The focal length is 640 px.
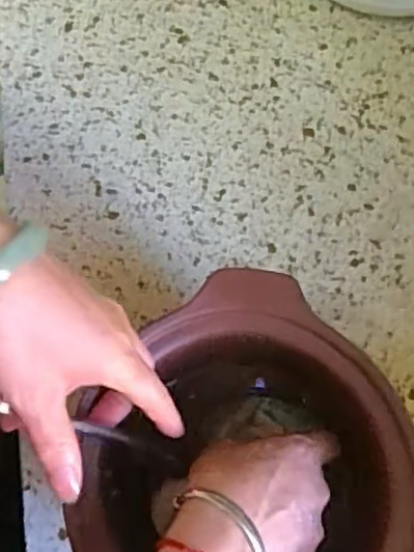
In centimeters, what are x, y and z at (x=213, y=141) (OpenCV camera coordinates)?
(0.4, -12.5, 57.1)

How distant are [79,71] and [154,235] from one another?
0.611ft

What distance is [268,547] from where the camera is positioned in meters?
0.34

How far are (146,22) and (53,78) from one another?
11.1 centimetres

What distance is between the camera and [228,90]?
0.59 m

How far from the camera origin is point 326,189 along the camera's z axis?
560 millimetres

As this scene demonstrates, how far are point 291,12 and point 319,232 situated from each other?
9.12 inches

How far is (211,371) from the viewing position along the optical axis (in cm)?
45.3

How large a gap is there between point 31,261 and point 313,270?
12.11 inches

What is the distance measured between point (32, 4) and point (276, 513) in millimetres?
519

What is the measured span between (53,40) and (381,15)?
320 mm

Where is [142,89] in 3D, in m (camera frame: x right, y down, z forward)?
(-0.062, -0.180, 0.586)

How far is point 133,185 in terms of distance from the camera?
1.827 feet

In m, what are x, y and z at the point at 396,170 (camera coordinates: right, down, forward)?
(0.165, -0.096, 0.568)

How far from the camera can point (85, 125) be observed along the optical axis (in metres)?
0.57

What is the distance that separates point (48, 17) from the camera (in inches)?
23.87

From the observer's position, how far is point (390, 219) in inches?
21.78

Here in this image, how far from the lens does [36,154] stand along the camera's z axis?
0.56 m
